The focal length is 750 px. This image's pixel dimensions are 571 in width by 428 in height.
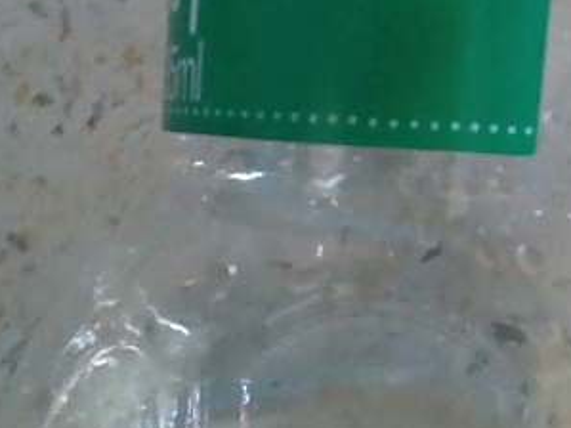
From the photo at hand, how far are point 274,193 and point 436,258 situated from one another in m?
0.024

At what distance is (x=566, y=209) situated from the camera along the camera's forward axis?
0.101 metres

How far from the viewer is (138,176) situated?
10.9 cm

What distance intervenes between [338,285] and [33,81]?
0.053 metres

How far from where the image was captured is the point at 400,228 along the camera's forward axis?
0.103 metres

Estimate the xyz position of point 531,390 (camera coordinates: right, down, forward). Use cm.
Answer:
(3.3, 2.4, 9.8)

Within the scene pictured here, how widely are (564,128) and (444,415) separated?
0.138 feet

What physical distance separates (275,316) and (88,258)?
3.0 cm

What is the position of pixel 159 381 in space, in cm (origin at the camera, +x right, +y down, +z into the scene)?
(-1.7, 2.3, 10.2)

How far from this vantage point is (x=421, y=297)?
10.2cm

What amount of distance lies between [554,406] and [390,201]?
0.117ft

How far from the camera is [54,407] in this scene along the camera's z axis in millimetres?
108

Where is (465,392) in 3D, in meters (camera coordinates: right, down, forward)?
(0.024, 0.024, 0.097)

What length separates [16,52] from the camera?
4.32 inches

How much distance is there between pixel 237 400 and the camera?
0.098m

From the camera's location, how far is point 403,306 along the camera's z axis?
0.101m

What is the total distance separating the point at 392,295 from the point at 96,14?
0.188ft

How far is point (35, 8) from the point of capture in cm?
10.9
